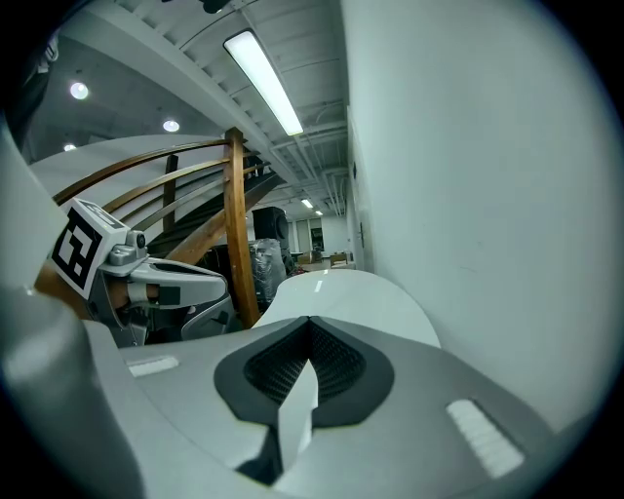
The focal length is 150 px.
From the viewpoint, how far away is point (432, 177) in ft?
0.88

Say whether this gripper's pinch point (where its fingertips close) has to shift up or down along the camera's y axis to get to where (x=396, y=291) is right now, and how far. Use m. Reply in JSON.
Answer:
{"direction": "down", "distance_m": 0.118}

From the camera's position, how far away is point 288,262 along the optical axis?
2796 millimetres

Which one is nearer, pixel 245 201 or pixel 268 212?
pixel 245 201

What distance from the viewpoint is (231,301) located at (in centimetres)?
108.3

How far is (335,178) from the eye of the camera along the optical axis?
2.66 meters

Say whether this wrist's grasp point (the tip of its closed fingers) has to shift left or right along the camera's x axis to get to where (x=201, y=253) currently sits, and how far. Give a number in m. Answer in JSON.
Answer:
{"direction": "left", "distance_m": 0.892}

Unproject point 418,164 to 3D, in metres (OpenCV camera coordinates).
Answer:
(0.282, -0.225, 0.312)

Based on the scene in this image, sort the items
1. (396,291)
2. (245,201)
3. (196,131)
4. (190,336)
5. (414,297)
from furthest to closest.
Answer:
1. (196,131)
2. (245,201)
3. (190,336)
4. (396,291)
5. (414,297)

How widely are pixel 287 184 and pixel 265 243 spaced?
1741mm

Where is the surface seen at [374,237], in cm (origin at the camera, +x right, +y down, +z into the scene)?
(43.5, -8.0, 98.9)

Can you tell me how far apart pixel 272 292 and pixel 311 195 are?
7.727 ft

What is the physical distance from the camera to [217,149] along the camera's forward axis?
2248 mm

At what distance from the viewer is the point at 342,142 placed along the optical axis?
179.8 cm

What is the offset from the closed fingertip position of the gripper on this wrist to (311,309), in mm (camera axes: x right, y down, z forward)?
(3, 169, 411)

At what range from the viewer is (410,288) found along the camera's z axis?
1.520 ft

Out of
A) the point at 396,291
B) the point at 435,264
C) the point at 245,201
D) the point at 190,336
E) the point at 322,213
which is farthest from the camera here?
the point at 322,213

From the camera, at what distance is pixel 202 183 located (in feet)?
7.18

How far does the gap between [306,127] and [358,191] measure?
3.124 ft

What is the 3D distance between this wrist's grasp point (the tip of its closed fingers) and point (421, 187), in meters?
0.43

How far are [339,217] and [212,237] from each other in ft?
10.24

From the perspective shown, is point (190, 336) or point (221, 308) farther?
point (221, 308)

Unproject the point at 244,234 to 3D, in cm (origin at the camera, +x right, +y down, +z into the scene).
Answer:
(-66.7, -14.1, 136.5)

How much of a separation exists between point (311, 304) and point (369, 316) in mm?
231

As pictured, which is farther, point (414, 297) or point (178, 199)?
point (178, 199)

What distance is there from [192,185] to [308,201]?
2.35m

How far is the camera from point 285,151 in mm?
2088
